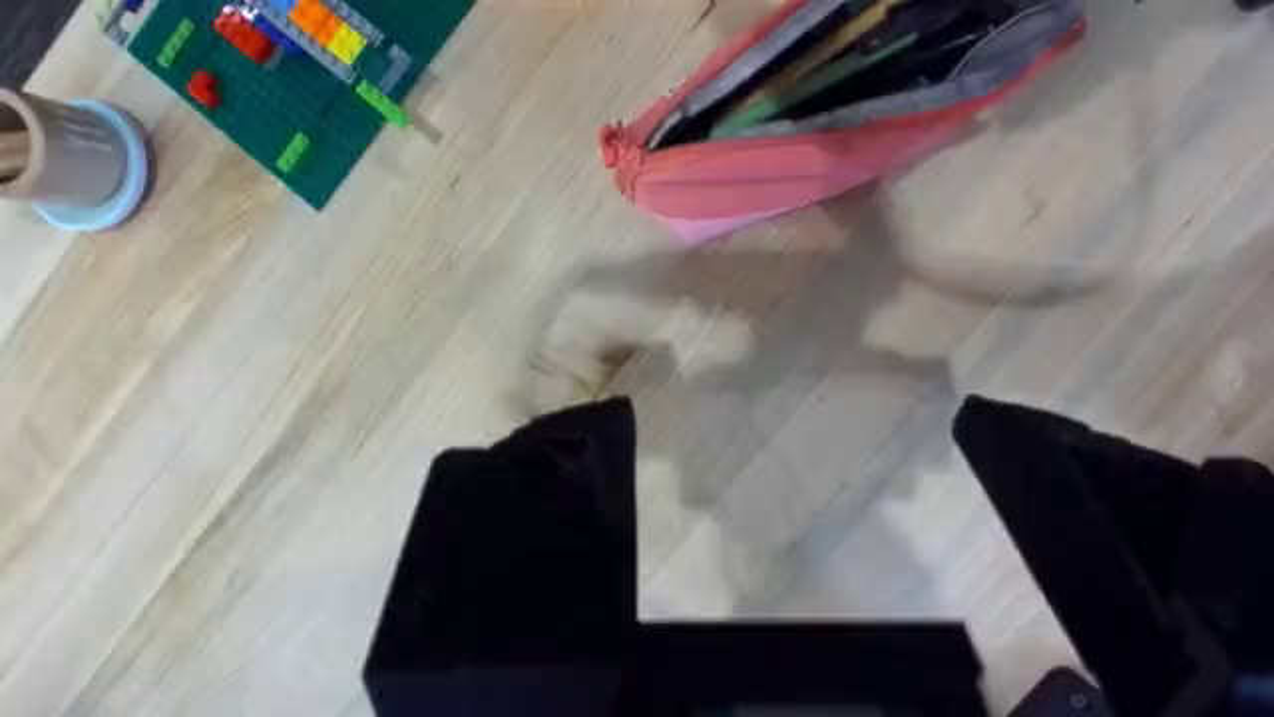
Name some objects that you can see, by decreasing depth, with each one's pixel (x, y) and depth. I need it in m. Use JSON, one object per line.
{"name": "bright green lego brick", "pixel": [172, 48], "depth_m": 0.437}
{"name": "green lego baseplate", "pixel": [307, 126], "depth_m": 0.431}
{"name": "red lego brick", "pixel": [202, 86], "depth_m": 0.430}
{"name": "red lego brick", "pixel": [255, 40], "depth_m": 0.413}
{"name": "beige cup", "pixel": [50, 150], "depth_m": 0.386}
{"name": "bright green lego brick", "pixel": [385, 106], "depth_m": 0.373}
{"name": "yellow lego brick", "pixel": [347, 42], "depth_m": 0.370}
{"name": "green pencil", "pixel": [761, 110], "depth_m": 0.370}
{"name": "pink pencil case", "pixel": [705, 190], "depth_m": 0.357}

